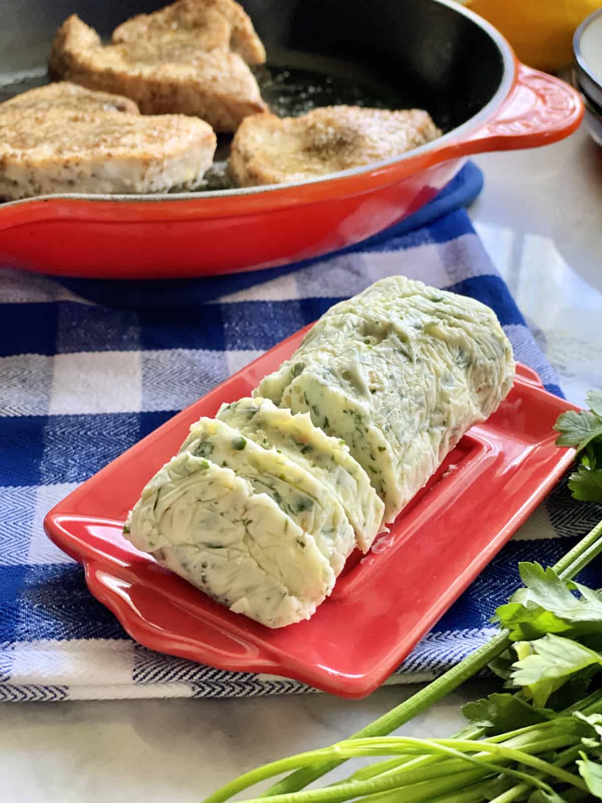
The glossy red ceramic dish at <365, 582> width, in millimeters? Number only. 95
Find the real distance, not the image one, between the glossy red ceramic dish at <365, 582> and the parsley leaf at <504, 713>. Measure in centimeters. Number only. 5.7
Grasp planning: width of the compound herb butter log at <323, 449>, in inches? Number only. 1.9
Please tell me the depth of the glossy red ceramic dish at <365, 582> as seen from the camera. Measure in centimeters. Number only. 37.1
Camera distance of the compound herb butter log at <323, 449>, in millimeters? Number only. 356
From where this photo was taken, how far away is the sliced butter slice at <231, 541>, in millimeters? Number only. 346
